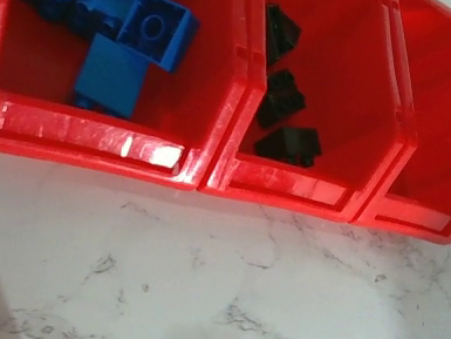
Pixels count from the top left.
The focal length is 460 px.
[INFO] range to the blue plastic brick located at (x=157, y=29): 24.8 centimetres
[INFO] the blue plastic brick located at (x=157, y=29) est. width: 3.7 centimetres
